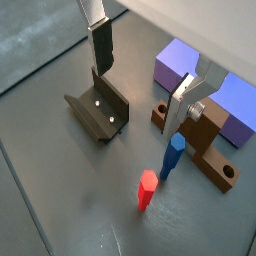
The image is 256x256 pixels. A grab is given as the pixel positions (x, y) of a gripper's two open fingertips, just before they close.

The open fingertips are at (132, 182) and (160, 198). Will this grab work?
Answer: Yes

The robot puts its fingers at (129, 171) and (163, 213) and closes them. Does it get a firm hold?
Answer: Yes

